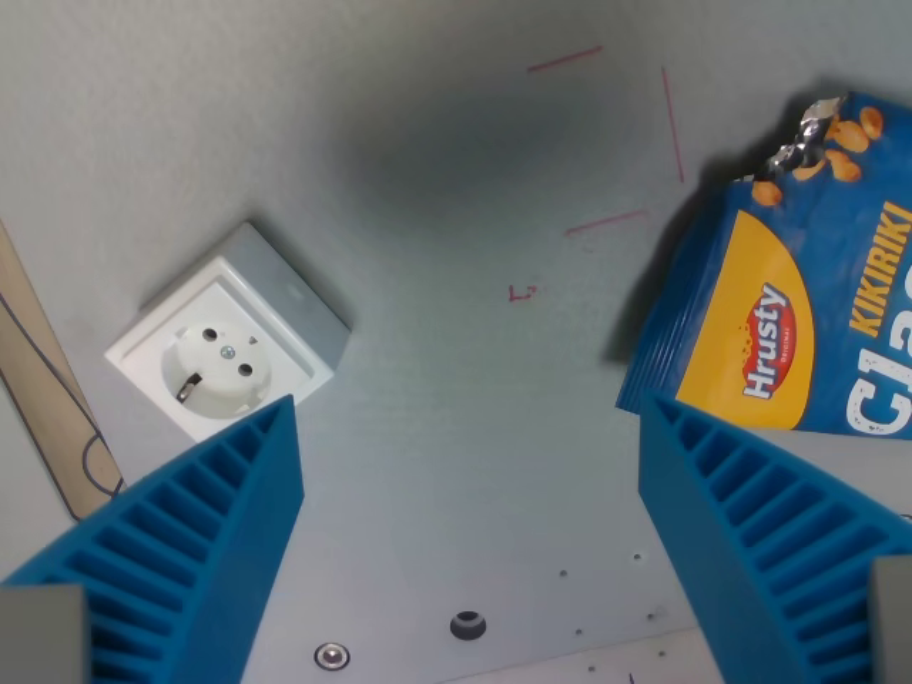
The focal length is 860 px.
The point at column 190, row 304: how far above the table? 5.0 centimetres
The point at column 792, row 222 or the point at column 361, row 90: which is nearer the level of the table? the point at column 361, row 90
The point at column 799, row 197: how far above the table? 2.8 centimetres
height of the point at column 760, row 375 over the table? 3.3 centimetres
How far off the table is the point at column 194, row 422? 5.0 centimetres
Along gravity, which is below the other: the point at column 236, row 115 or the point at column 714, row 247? the point at column 236, row 115
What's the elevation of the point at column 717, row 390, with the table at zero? 3.6 centimetres
